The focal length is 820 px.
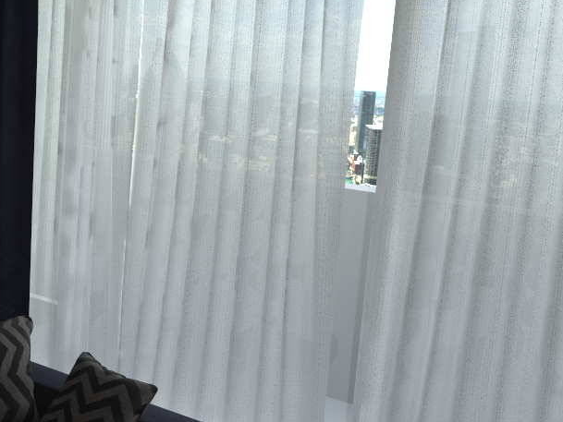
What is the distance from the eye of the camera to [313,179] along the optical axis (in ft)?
11.0

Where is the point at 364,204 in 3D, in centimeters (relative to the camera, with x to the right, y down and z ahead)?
(34, -3, 334)

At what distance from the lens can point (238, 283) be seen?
3.50m

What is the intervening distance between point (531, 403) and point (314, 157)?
1227 millimetres

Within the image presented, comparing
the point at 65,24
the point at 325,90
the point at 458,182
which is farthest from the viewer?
the point at 65,24

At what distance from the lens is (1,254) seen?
4.18m

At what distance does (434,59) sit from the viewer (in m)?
3.03

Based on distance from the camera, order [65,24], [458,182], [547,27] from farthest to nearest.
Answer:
[65,24] → [458,182] → [547,27]

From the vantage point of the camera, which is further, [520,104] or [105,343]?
[105,343]

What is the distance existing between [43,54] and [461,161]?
88.2 inches

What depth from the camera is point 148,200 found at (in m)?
3.82

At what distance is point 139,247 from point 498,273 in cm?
169

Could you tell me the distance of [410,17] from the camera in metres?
3.03

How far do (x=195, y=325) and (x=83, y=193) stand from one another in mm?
885

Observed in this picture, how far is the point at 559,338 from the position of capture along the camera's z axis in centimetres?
282

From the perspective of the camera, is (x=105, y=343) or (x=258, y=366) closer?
(x=258, y=366)

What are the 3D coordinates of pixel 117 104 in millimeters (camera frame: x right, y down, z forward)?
(-776, -505, 3821)

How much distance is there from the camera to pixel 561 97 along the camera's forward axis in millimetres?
2830

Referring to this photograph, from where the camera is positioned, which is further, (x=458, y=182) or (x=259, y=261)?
(x=259, y=261)

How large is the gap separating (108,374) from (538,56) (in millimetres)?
1929

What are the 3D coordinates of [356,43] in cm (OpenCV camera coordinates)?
(29, -65, 320)

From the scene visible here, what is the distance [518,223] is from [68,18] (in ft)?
7.61

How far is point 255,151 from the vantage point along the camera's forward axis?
3.43m
